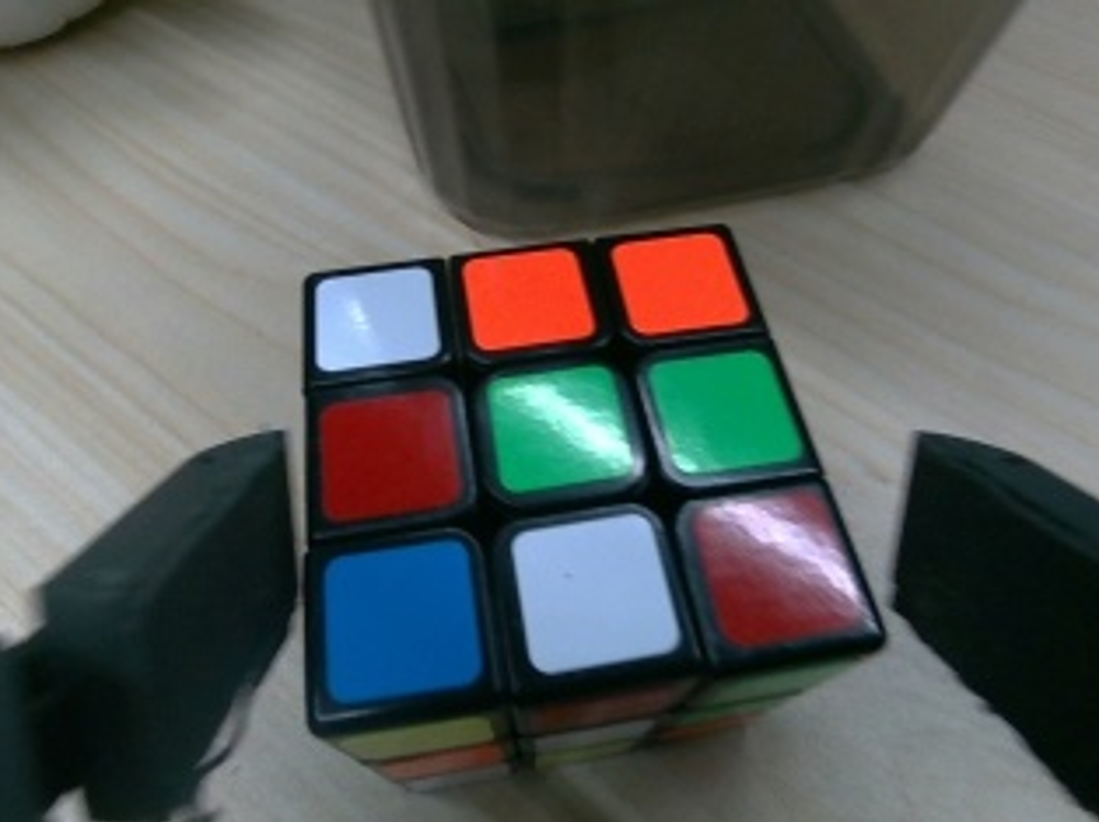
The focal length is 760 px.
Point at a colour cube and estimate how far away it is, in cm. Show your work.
Position in the image: (586, 585)
Edge pixels: (310, 538), (820, 472)
Apparent span = sqrt((820 - 310)**2 + (538 - 472)**2) = 514 px
True span ~ 5.3 cm
Depth = focal length * true span / apparent span = 760 * 5.3 / 514 = 7.8 cm
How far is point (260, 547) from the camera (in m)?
0.078
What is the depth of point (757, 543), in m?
0.077
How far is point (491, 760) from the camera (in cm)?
9.8
